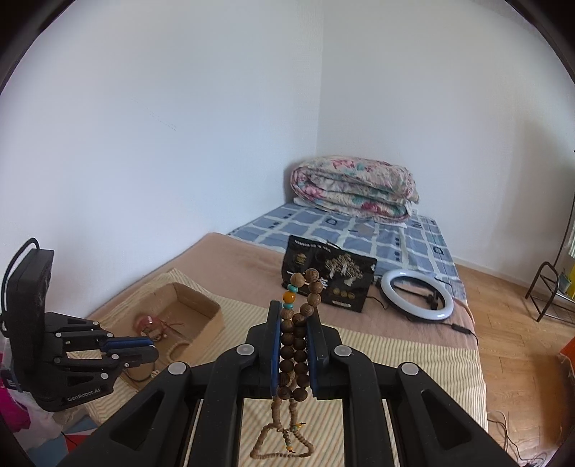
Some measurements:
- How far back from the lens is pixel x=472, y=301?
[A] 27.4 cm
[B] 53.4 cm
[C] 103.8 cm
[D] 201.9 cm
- C
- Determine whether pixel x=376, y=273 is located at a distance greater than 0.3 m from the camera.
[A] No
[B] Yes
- B
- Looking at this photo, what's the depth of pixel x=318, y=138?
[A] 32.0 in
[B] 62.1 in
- B
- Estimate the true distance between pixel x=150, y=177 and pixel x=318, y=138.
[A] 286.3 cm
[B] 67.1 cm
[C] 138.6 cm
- C
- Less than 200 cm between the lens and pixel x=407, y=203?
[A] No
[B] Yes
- B
